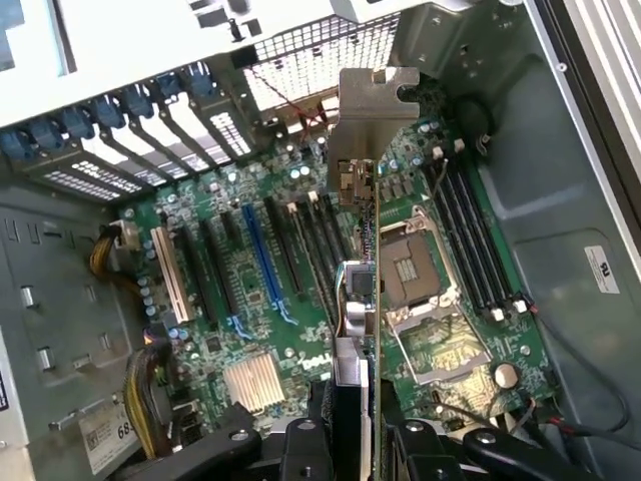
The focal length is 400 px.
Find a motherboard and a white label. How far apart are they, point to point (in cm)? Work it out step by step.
Motherboard: pixel (245, 243), depth: about 35.7 cm
White label: pixel (602, 270), depth: about 23.8 cm
Offset in the image plane: about 24.0 cm
Depth offset = 35.7 - 23.8 = 11.9 cm
Total distance = sqrt(offset in the image plane^2 + depth offset^2) = sqrt(24.0^2 + 11.9^2) = 26.8 cm
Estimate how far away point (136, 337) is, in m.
0.337
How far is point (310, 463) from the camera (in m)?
0.081
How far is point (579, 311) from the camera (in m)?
0.275
